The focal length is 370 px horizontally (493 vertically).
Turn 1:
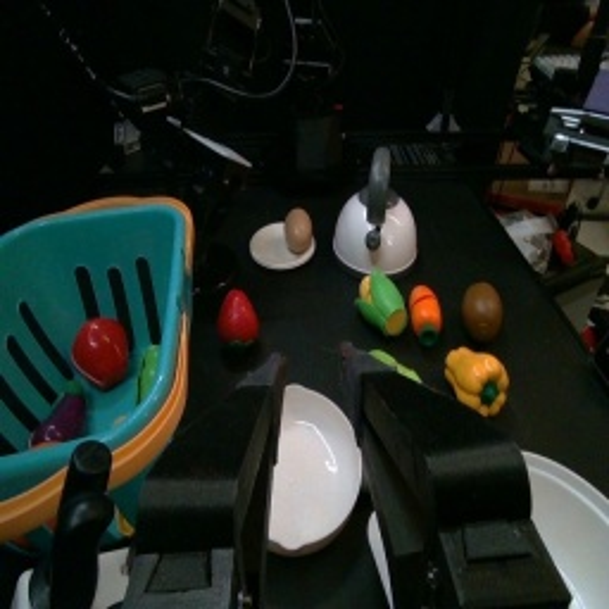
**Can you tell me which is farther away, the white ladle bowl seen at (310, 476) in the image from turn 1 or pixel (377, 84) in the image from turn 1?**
Pixel (377, 84) in the image from turn 1

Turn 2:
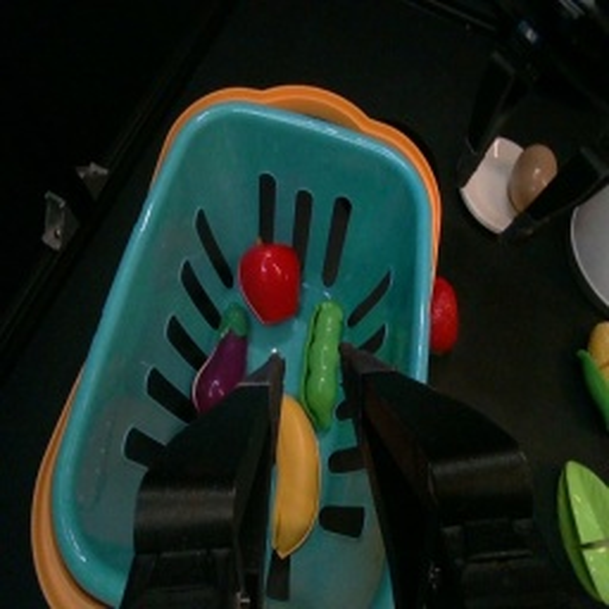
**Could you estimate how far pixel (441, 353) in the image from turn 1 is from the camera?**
0.430 m

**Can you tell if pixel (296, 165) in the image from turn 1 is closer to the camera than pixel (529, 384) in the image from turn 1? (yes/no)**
No

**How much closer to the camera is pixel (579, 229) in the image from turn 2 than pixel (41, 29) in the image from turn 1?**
0.206 m

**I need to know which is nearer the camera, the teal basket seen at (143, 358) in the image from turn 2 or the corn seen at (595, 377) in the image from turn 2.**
The teal basket

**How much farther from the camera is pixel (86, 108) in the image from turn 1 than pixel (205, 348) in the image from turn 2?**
0.367 m

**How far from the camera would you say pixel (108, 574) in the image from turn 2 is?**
0.180 m

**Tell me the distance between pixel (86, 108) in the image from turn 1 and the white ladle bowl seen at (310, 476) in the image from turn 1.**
0.675 m

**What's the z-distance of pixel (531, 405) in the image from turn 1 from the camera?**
0.383 m

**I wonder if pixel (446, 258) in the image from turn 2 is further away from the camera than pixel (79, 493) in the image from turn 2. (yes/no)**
Yes

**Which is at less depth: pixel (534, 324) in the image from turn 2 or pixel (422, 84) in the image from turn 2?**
Pixel (534, 324) in the image from turn 2

